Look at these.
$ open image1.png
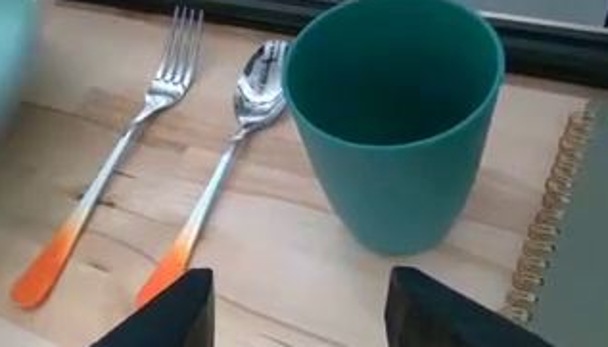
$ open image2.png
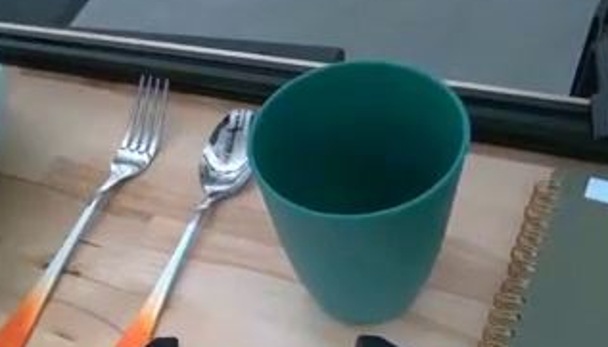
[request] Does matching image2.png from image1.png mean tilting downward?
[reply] no
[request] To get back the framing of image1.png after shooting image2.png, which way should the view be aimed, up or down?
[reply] down
